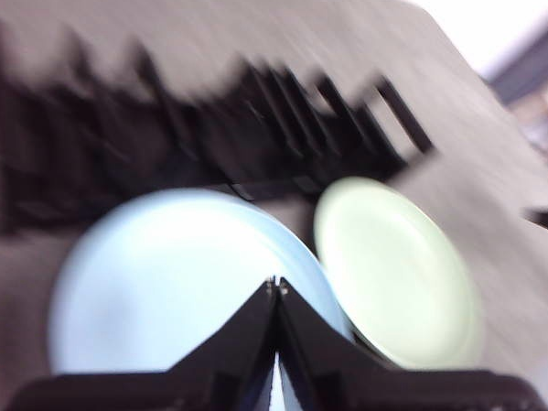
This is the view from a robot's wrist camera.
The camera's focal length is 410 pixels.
How far off is the spot at pixel (274,268) from whoever took this picture? 13.6 inches
Tell me the distance from the camera to the spot at pixel (26,103). 11.6 inches
Kindly provide the distance between the spot at pixel (79,4) and the spot at pixel (26,103). 6.9 inches
How far away does the spot at pixel (287,134) sit from the point where this was shot? 13.7 inches
Which is closer: the spot at pixel (516,255), the spot at pixel (287,190)? the spot at pixel (287,190)
Measure the spot at pixel (516,255) to the spot at pixel (405,240), straight line. 8.8 inches
